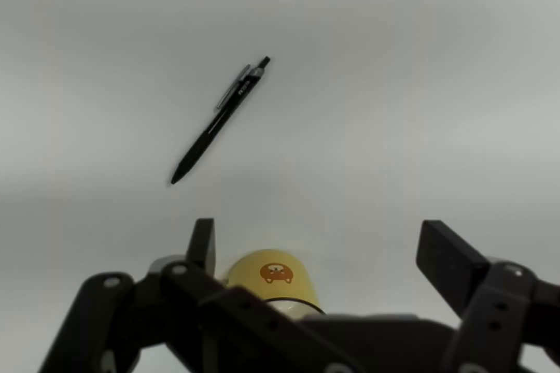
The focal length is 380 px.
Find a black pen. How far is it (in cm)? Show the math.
Position in the image: (242, 86)
Endpoints: (171, 181), (263, 58)
Size in the image = √((263 − 171)² + (181 − 58)²) = 154 px
Physical size ≈ 13.5 cm
Depth = focal length × physical size ÷ size in the image = 380 × 13.5 ÷ 154 = 33.3 cm
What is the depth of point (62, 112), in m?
0.321
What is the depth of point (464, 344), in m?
0.076
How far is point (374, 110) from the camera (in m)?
0.339
